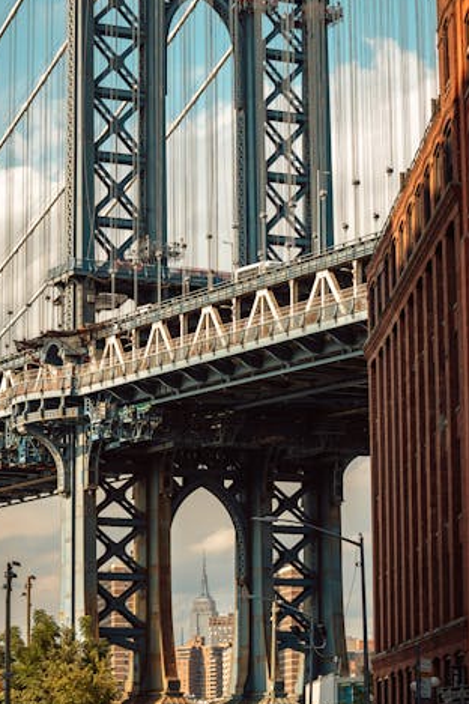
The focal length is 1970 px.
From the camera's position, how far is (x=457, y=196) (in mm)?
58607

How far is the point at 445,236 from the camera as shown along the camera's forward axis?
203ft

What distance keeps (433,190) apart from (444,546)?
38.6 feet

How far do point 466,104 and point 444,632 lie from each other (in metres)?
16.1

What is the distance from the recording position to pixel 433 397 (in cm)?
6549

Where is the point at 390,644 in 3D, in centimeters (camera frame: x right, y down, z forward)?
(595, 1119, 7549)

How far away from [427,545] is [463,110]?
1640cm

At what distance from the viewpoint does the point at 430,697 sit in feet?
187

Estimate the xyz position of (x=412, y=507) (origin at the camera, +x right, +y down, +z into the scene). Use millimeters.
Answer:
(6316, 5519, 70026)

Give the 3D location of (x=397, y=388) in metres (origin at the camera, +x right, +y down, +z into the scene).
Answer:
(6.23, 1.41, 75.42)

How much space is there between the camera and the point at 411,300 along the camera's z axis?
71.3 metres

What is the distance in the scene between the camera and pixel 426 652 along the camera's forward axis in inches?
2522

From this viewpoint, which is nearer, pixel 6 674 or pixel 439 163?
pixel 439 163

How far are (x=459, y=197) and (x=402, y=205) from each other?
15.9m

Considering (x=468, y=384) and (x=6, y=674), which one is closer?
(x=468, y=384)

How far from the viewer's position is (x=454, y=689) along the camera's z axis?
1659 inches

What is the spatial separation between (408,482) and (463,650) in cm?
1576

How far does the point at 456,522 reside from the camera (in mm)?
59909

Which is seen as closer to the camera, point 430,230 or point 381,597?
point 430,230

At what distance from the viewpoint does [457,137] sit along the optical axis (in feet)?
190

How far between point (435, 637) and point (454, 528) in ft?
13.6
